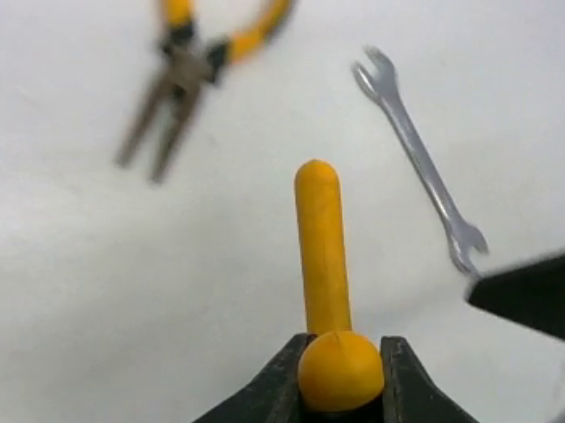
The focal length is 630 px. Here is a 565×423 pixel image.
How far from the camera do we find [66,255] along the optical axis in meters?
0.294

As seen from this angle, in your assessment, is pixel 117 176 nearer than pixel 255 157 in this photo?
Yes

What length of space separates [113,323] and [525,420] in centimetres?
32.0

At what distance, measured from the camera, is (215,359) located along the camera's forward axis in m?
0.322

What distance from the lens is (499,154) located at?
19.29 inches

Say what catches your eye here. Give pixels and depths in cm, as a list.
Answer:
- slim silver wrench (417,163): 43.0 cm

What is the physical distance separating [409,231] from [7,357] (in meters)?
0.250

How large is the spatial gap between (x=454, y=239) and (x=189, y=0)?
8.99 inches

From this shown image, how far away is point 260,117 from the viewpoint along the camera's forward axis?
369 millimetres

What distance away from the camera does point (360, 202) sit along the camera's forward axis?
397 millimetres

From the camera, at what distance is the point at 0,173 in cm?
28.7

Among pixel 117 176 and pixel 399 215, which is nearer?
pixel 117 176

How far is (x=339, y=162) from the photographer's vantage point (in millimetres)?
395

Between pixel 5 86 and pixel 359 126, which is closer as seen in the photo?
pixel 5 86

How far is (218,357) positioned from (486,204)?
0.251 meters

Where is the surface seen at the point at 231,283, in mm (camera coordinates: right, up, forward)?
(-26, -38, 336)

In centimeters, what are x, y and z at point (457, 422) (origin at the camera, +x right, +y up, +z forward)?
(2.5, -3.0, 8.6)

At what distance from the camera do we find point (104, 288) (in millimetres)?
300
